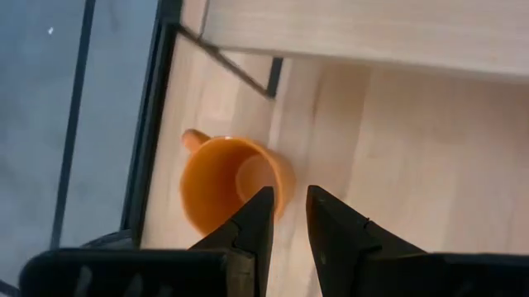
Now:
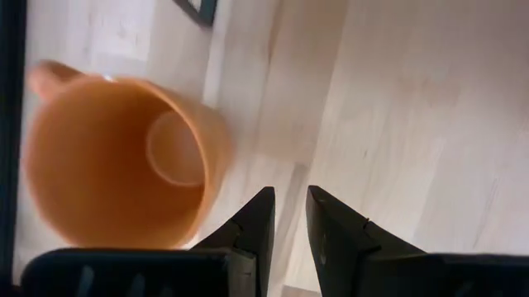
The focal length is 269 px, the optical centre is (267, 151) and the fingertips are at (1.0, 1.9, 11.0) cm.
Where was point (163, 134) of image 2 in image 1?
[247, 172]
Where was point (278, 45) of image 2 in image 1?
[319, 109]
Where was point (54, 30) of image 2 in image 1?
[179, 104]
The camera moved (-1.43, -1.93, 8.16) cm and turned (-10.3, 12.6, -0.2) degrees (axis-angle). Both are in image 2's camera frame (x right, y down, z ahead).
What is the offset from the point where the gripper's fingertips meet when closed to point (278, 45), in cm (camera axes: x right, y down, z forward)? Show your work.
Same point in image 1: (319, 109)
Lens distortion: small, but the point shifts too little to triangulate reliably
Depth by eye ≈ 20.0 cm
Right of the camera = (x − centre x) × depth / focal length = (278 − 267) × 20.0 / 269 = 0.8 cm
Down from the camera = (y − centre y) × depth / focal length = (45 − 151) × 20.0 / 269 = -7.9 cm
From the fingertips = (right, down, depth) − fingertips = (0.8, -7.9, 20.0) − (1.0, 1.9, 11.0) = (-0.2, -9.8, 9.0) cm
Is that point where the fingertips would close? no
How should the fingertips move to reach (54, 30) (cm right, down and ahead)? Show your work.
Same point in image 1: (179, 104)
Lens distortion: small
Corrected for the turn = (179, 104) rotated by (10.3, -12.6, 0.2) degrees = (100, 43)
Disparity in x = 100 − 54 = 46 px
Pixels from centre = 100 − 267 = -167 px
Depth = (focal length × move right − pixels from centre × move ahead) / disparity = (269 × (-1.43) − (-167) × 8.16) / 46 = (-384.67 − (-1362.72)) / 46 = 978.05 / 46 = 21.3 cm
Right of the camera ≈ -17.2 cm
Down from the camera ≈ -9.7 cm
From the fingertips = (right, down, depth) − fingertips = (-17.2, -9.7, 21.3) − (1.0, 1.9, 11.0) = (-18.2, -11.6, 10.3) cm
Is that point where the fingertips would close? no
